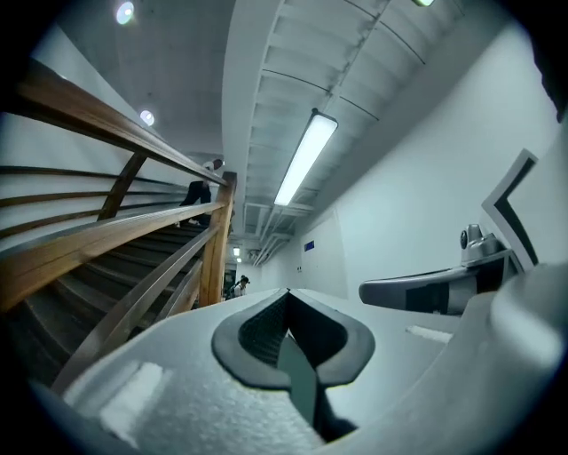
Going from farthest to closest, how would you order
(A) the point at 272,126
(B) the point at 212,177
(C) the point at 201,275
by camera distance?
(A) the point at 272,126 → (C) the point at 201,275 → (B) the point at 212,177

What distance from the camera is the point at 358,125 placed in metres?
1.00

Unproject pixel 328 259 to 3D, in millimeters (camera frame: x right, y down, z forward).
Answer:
(518, 402, 1511)

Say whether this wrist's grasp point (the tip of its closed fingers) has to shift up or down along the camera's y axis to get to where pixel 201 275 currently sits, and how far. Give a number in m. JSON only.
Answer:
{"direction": "down", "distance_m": 0.323}

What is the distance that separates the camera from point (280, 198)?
159.0 centimetres

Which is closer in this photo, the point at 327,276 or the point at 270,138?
the point at 270,138

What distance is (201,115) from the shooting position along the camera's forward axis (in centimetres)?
241.3

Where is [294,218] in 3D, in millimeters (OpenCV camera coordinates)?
(185, -138, 2664)

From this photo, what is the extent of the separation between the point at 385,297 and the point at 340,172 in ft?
5.39

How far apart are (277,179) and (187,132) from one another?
10.981ft

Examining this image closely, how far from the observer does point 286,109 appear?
3.021 feet

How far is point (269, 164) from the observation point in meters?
1.51

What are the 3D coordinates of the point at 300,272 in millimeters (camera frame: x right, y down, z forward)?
(277, 850, 2312)

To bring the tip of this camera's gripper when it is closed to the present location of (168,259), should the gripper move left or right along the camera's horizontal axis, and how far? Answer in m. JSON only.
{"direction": "left", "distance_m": 0.412}

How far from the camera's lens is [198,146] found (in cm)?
321.3

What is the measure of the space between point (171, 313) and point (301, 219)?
2366 millimetres

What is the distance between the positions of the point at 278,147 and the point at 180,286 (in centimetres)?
144.2

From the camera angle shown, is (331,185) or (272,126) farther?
(331,185)

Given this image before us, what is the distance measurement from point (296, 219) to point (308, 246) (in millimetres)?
894

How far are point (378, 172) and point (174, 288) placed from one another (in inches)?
65.10

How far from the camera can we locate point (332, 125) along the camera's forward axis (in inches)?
29.73

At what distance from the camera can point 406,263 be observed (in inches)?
26.28

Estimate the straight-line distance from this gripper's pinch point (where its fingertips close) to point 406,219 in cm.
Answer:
100.7

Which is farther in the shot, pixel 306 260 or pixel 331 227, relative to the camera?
pixel 306 260

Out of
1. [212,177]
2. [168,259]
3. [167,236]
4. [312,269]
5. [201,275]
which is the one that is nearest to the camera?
[168,259]

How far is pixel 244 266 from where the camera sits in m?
4.76

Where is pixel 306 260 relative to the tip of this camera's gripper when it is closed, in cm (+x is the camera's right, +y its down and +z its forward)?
(32.4, 49.6, 188.6)
